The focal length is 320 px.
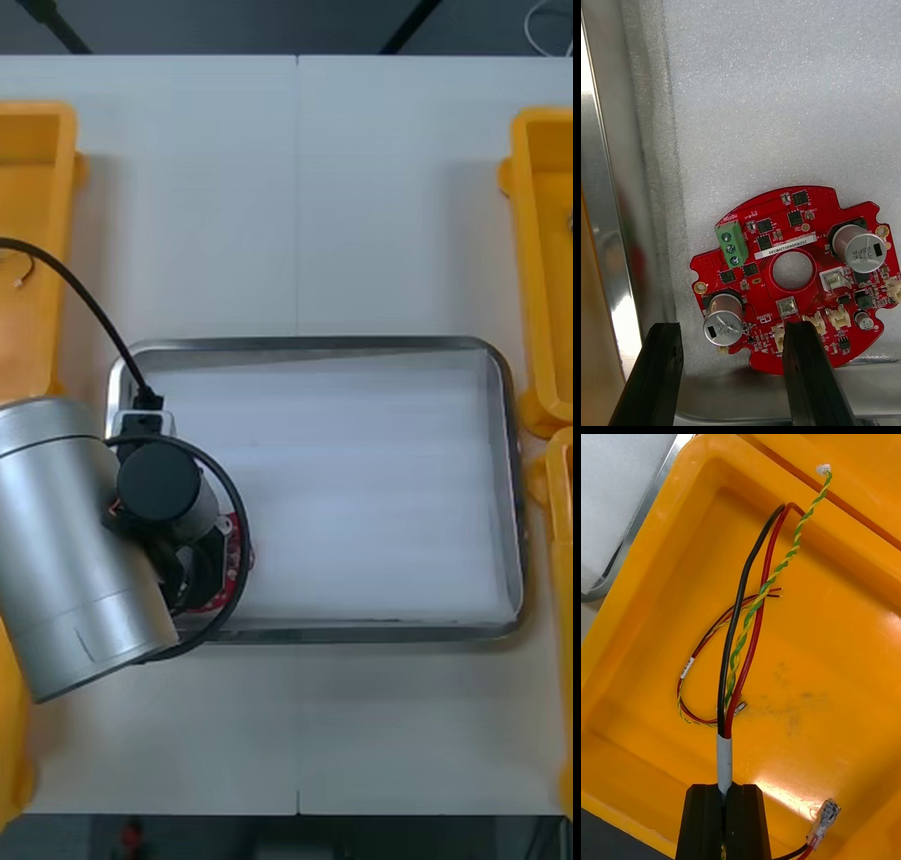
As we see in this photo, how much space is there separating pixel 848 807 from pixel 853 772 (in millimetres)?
43

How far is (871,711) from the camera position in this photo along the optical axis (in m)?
0.30

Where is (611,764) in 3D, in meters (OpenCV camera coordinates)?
(-0.125, 0.113, 0.300)

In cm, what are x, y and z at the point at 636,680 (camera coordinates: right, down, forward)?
(-9.9, 3.2, 29.8)

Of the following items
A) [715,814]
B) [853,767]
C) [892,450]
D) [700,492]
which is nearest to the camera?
[715,814]

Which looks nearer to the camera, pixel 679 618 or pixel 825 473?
pixel 825 473

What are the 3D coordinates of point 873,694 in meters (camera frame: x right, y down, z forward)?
(0.120, 0.043, 0.294)

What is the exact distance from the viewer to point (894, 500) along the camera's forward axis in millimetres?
245

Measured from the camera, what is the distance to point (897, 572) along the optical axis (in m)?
0.20

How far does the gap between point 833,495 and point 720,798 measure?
0.17m

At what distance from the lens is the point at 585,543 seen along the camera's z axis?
0.26 meters

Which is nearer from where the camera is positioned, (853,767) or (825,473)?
(825,473)

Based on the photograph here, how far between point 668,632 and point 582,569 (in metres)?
0.09

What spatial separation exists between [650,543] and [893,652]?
8.63 inches

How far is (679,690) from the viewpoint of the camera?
29.6 cm

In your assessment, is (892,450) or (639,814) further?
(639,814)

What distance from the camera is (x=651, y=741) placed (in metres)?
0.32

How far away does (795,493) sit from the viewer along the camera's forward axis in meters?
0.19

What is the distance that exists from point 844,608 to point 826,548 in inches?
2.35

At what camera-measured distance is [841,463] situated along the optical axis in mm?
238

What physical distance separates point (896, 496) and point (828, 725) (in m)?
0.20

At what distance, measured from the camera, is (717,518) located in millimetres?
254

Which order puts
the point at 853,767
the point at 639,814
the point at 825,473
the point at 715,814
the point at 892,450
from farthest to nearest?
the point at 853,767
the point at 639,814
the point at 892,450
the point at 825,473
the point at 715,814
